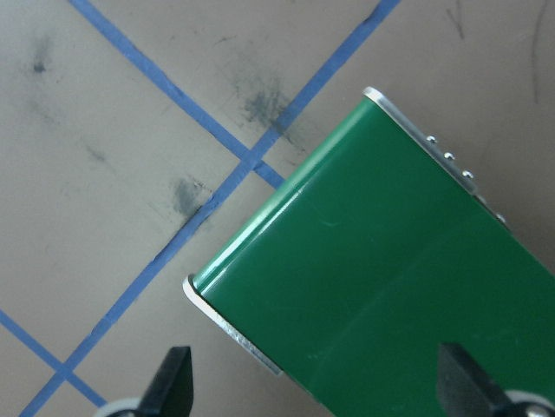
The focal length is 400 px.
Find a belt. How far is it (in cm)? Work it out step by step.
Pixel: (390, 261)
Edge pixels: (319, 401), (496, 214)
Size in the image = √((496 − 319)² + (401 − 214)²) = 257 px
Actual size ≈ 15.0 cm
Distance = focal length × actual size / size in the image = 400 × 15.0 / 257 = 23.3 cm
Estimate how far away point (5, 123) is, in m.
0.31
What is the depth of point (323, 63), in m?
0.28
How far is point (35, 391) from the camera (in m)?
0.34
